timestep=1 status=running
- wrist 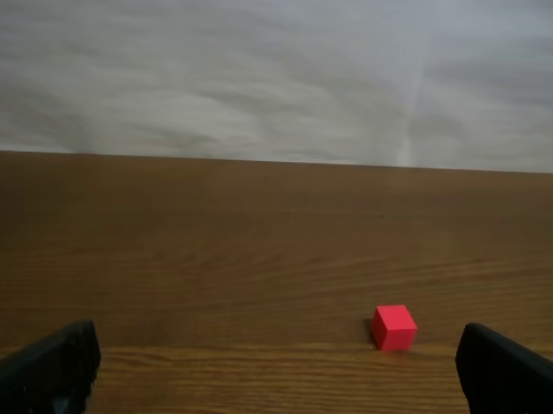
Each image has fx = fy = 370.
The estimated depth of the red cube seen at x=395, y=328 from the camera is 30.0 cm.
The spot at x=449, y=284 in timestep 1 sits 38.6 cm from the camera.
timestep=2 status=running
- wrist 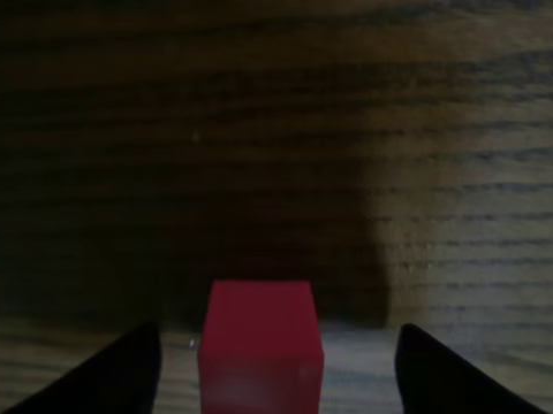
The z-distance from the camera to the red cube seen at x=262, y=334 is 7.8 cm.
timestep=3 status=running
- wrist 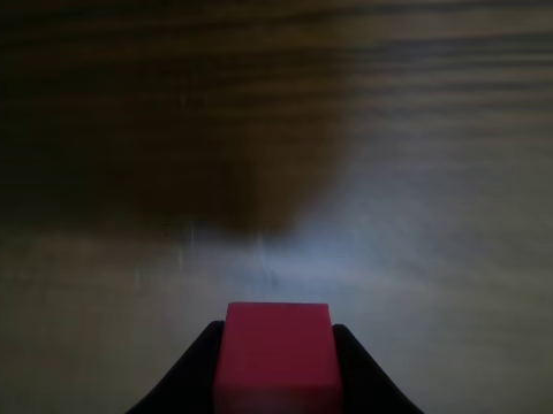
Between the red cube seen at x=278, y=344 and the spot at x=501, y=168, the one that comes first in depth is the red cube seen at x=278, y=344.
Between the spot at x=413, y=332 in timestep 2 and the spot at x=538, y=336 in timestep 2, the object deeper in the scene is the spot at x=538, y=336 in timestep 2.
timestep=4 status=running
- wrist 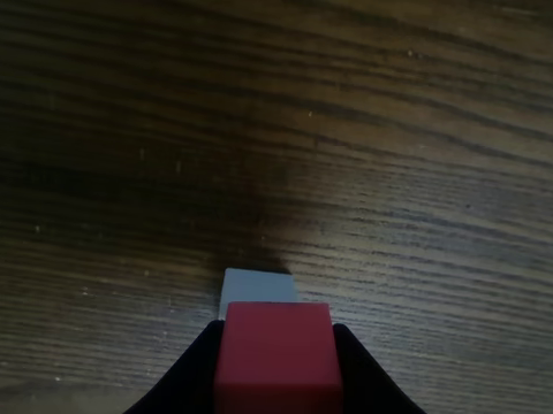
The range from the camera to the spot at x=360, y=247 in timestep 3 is 14.0 cm.
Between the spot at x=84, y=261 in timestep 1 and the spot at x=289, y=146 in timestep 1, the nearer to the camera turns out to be the spot at x=84, y=261 in timestep 1.
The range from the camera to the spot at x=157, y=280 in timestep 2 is 9.9 cm.
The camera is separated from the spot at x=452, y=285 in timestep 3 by 14.7 cm.
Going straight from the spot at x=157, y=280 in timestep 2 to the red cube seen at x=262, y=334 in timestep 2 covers 3.6 cm.
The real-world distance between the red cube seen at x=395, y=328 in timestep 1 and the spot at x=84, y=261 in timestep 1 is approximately 30.7 cm.
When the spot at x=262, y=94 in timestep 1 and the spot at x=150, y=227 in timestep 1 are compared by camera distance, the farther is the spot at x=262, y=94 in timestep 1.
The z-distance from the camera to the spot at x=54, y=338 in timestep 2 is 10.5 cm.
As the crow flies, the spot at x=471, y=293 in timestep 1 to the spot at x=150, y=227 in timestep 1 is 35.9 cm.
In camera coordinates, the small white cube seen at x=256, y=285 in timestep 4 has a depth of 13.4 cm.
